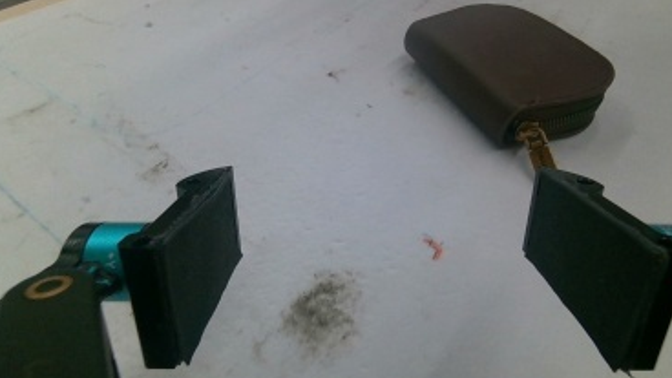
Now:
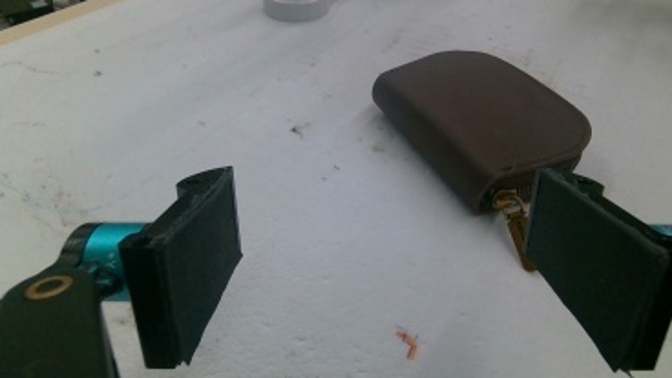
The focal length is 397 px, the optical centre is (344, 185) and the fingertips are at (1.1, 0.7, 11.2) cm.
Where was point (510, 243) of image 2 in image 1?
[531, 173]
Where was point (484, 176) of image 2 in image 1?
[508, 109]
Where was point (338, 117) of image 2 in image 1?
[372, 65]
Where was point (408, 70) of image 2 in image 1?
[437, 19]
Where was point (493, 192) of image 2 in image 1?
[517, 124]
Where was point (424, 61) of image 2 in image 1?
[453, 12]
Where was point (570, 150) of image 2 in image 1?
[593, 89]
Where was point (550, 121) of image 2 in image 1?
[574, 64]
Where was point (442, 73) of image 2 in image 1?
[471, 23]
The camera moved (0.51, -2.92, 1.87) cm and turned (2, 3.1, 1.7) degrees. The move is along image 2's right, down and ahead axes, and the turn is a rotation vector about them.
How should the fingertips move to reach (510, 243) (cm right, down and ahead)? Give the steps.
Match in image 1: (531, 173)
Lens distortion: small
With the camera's turn undone = (531, 173) rotated by (-2, -3.1, -1.7) degrees = (505, 182)
Shift in y = 182 - 243 = -61 px
Pixels from centre = 182 - 185 = -3 px
Depth = (focal length * move down - pixels from centre * move ahead) / shift = (397 * (-2.92) - (-3) * 1.87) / (-61) = (-1159.24 - (-5.61)) / (-61) = -1153.63 / (-61) = 18.9 cm
Right of the camera = (x - centre x) * depth / focal length = (510 - 344) * 18.9 / 397 = 7.9 cm
Down from the camera = (y - centre y) * depth / focal length = (243 - 185) * 18.9 / 397 = 2.8 cm
Offset = (right, down, depth) - fingertips = (7.9, 2.8, 18.9) - (1.1, 0.7, 11.2) = (6.8, 2.1, 7.7) cm
Between the fingers? no
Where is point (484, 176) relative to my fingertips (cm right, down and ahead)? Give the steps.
Match in image 1: (508, 109)
Lens distortion: small
With the camera's turn undone = (508, 109) rotated by (-2, -3.1, -1.7) degrees = (480, 120)
Shift in y = 120 - 176 = -56 px
Pixels from centre = 120 - 185 = -65 px
Depth = (focal length * move down - pixels from centre * move ahead) / shift = (397 * (-2.92) - (-65) * 1.87) / (-56) = (-1159.24 - (-121.55)) / (-56) = -1037.69 / (-56) = 18.5 cm
Right of the camera = (x - centre x) * depth / focal length = (484 - 344) * 18.5 / 397 = 6.5 cm
Down from the camera = (y - centre y) * depth / focal length = (176 - 185) * 18.5 / 397 = -0.4 cm
Offset = (right, down, depth) - fingertips = (6.5, -0.4, 18.5) - (1.1, 0.7, 11.2) = (5.4, -1.1, 7.3) cm
Between the fingers? no
